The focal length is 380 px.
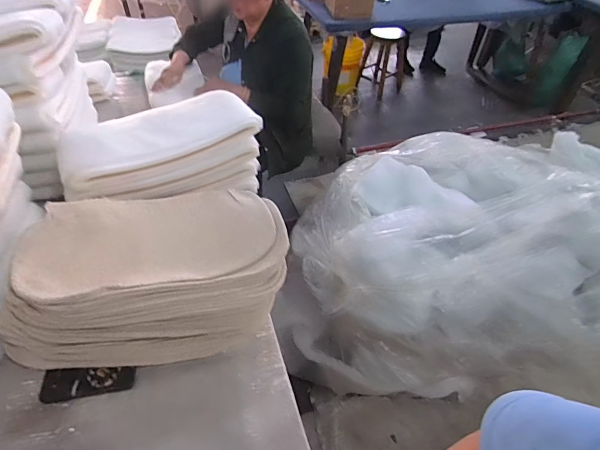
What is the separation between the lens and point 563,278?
112.1 cm

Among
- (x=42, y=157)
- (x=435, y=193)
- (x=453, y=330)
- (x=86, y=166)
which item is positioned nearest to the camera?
(x=86, y=166)

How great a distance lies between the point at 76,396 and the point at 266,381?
13.75 inches

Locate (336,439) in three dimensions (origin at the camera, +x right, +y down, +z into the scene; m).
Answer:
(0.124, 0.749, 1.332)

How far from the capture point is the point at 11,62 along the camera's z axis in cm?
79.2

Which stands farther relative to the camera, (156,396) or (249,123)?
(249,123)

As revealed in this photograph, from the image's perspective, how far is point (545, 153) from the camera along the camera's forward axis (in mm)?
1584

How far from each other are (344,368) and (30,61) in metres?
1.232

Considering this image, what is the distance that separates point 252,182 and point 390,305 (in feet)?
1.721

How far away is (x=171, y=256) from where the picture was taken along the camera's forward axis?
72.0cm

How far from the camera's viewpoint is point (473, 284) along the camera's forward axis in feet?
3.702

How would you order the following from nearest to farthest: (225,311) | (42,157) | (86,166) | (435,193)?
(225,311) < (86,166) < (42,157) < (435,193)

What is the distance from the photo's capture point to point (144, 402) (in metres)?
0.677

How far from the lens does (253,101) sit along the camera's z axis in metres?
1.581

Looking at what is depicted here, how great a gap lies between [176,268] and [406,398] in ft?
3.631

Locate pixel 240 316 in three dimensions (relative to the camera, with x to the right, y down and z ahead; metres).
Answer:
(-0.111, 0.168, 0.693)

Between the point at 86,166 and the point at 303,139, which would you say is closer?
the point at 86,166

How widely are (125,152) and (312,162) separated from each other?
1.606 metres

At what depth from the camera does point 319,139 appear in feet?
7.555

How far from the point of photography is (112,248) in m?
0.708

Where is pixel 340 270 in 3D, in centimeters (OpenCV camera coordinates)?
(11.8, 13.7, 114.9)

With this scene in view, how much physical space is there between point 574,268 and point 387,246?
53.9 cm
